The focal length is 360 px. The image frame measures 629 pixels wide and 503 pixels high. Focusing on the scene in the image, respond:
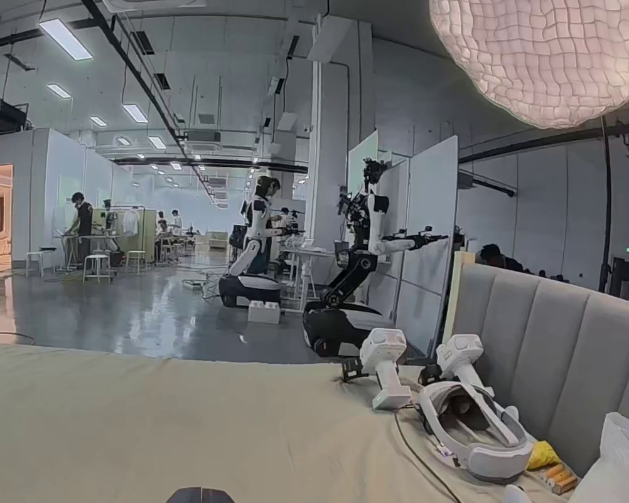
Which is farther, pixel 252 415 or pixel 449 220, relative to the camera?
pixel 449 220

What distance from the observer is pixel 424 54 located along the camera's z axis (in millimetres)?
6566

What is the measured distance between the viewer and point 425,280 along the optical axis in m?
3.037

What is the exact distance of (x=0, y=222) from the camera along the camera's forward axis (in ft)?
16.842

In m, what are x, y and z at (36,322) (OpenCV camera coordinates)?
(-2.531, 0.558, 2.533)

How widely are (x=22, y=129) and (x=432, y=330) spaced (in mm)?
7663

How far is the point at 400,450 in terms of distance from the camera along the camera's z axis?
601 millimetres

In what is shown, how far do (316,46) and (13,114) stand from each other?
5495 mm

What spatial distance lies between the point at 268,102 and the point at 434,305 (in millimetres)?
6185

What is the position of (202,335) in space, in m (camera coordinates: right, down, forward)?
(-0.933, 0.702, 2.828)

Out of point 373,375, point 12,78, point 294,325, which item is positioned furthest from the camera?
point 12,78

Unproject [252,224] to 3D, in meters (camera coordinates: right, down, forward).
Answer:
(-0.693, -0.309, 4.031)

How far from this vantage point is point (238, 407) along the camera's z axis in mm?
684

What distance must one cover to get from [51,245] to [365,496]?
6.985 metres

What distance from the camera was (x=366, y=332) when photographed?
260.0 centimetres

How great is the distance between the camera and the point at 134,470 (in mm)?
402

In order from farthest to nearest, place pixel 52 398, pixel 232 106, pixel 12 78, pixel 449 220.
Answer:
1. pixel 232 106
2. pixel 12 78
3. pixel 449 220
4. pixel 52 398

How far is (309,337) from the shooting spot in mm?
2730

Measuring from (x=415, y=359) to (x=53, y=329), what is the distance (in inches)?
121.18

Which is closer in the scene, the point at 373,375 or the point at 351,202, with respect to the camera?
the point at 373,375

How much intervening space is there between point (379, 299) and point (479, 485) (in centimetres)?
358.5

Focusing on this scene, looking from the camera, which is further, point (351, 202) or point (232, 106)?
point (232, 106)

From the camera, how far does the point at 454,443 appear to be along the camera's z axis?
0.576m
